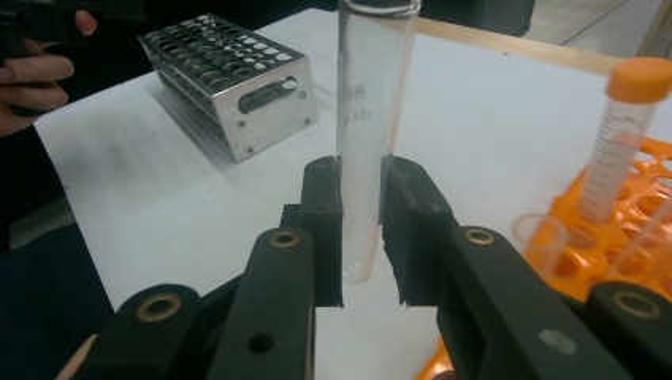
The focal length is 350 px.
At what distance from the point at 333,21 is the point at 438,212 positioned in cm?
60.5

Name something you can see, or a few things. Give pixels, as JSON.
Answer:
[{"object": "clear glass tube", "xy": [368, 119]}]

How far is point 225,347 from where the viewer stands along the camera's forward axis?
0.046m

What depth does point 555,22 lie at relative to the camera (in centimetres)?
211.2

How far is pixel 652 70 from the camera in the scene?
0.441 feet

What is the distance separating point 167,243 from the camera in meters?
0.279

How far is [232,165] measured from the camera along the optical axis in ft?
1.122

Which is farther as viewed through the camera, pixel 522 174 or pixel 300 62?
pixel 300 62

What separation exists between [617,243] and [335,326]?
0.158 meters

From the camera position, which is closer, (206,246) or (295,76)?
(206,246)

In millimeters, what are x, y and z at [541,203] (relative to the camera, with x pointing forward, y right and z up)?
(259, 155, -10)

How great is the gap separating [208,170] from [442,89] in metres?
0.272

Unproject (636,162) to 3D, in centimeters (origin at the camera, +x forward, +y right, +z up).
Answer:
(21.1, 18.6, 1.7)

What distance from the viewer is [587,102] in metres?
0.343

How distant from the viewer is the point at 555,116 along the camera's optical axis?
1.093 ft

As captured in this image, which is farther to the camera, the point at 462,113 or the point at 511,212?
the point at 462,113

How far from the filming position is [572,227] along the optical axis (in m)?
0.184

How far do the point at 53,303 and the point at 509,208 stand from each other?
376 mm
